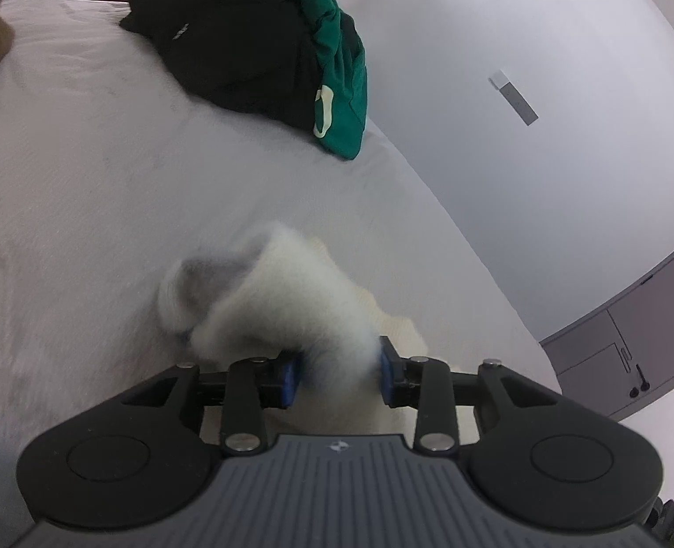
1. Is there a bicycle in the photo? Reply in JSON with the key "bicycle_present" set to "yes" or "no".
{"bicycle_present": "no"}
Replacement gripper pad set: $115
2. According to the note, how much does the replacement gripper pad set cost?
$115
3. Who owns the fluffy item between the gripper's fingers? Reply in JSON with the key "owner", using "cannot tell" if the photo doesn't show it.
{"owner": "cannot tell"}
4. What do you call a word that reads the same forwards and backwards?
A palindrome
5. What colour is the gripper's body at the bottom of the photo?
Dark grey or black
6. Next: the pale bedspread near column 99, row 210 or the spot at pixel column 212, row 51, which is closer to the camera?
pale bedspread near column 99, row 210
